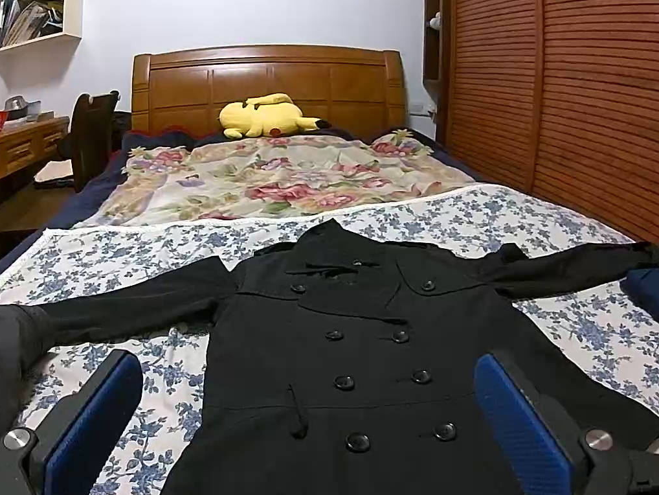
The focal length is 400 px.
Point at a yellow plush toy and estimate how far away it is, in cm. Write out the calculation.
Pixel: (272, 113)
Edges: (222, 126), (301, 110)
Apparent size = √((301 - 222)² + (126 - 110)²) = 81 px
Physical size ≈ 37.7 cm
Depth = focal length · physical size / apparent size = 400 · 37.7 / 81 = 186.2 cm
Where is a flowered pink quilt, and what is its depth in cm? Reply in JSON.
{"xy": [297, 175], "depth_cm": 140.2}
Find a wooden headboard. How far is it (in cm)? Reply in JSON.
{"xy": [347, 87], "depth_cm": 198.9}
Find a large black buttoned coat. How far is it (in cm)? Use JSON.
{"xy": [344, 438], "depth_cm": 34.6}
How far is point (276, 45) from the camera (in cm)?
191.9
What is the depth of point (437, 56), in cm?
192.1
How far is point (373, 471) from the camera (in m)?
0.305
